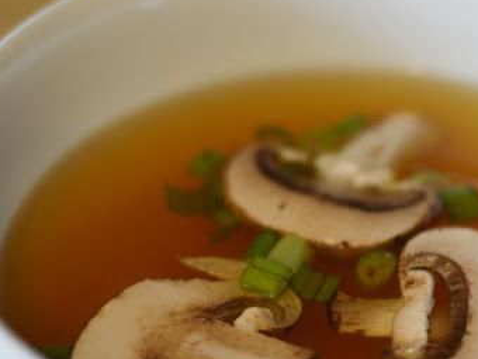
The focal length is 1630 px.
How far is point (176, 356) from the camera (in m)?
0.26
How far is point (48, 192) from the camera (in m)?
0.31
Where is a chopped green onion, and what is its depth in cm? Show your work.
Pixel: (276, 266)
Edges: (248, 290), (305, 241)
Apparent size = sqrt((305 - 248)^2 + (290 - 241)^2) = 75 px
True size ≈ 1.3 cm
Distance from the camera = focal length * true size / apparent size = 1630 * 1.3 / 75 = 28.3 cm
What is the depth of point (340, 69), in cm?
34.8
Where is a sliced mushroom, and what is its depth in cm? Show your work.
Pixel: (193, 347)
Edges: (78, 341), (314, 355)
Apparent size = sqrt((314 - 78)^2 + (355 - 341)^2) = 236 px
True size ≈ 3.7 cm
Distance from the camera = focal length * true size / apparent size = 1630 * 3.7 / 236 = 25.6 cm
